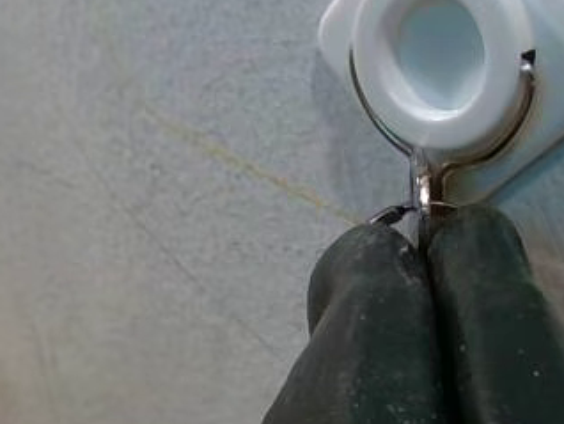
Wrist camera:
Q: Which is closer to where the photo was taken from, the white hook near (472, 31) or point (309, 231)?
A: The white hook near (472, 31) is in front.
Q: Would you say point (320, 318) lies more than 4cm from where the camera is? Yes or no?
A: yes
